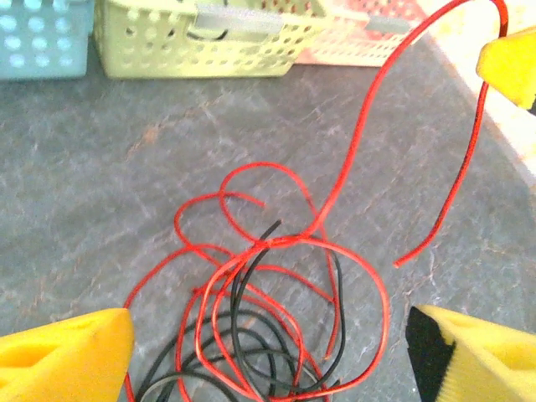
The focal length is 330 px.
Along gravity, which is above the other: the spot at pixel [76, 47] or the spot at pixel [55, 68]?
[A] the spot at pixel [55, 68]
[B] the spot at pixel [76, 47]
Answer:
B
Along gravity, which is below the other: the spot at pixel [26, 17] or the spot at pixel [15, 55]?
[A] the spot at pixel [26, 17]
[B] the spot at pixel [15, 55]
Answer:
B
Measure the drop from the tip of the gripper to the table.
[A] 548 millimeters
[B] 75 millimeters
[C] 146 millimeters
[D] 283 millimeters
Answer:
C
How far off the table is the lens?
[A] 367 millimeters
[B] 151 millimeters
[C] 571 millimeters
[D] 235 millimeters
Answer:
D
